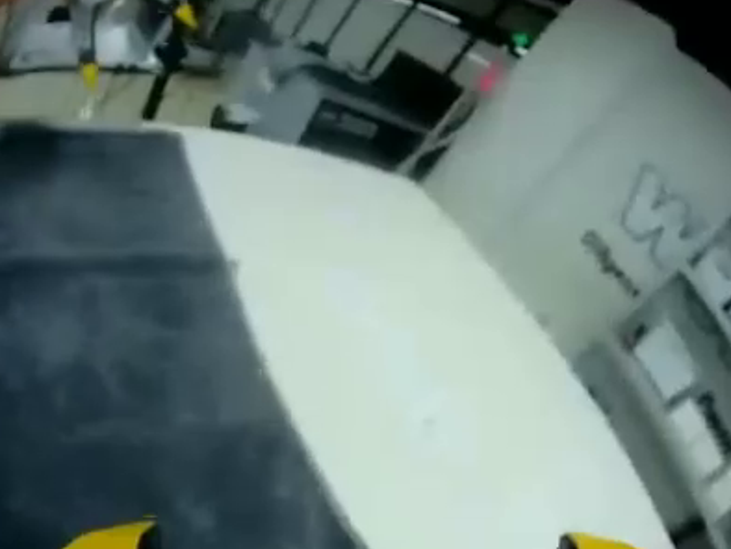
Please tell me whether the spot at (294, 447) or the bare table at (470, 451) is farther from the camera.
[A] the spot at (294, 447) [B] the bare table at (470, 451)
[B]

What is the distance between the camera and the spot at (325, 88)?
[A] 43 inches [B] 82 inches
[B]

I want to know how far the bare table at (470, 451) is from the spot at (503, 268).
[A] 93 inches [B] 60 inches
[A]

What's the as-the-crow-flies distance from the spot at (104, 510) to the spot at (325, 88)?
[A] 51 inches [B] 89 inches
[B]

